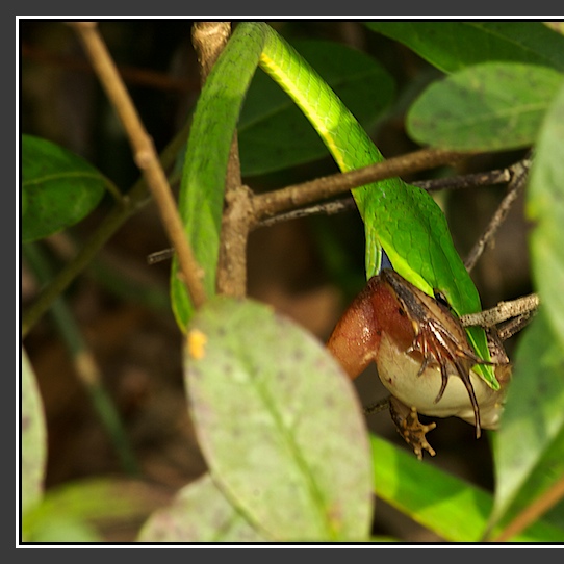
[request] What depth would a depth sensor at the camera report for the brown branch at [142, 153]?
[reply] 22.3 cm
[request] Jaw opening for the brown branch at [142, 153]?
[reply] 0.3 cm
